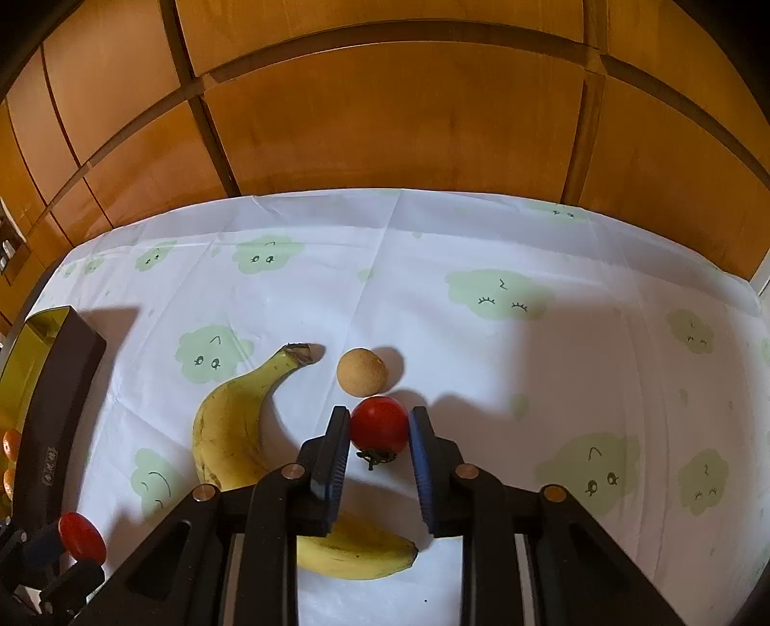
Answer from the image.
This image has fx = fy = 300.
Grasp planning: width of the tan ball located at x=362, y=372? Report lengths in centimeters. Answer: Approximately 2.5 centimeters.
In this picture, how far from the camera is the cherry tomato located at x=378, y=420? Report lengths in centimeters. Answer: The depth is 11.9 centimeters.
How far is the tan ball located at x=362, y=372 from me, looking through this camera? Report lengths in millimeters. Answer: About 137 millimeters.
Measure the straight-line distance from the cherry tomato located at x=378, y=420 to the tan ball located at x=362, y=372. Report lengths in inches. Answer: Looks like 1.0 inches.
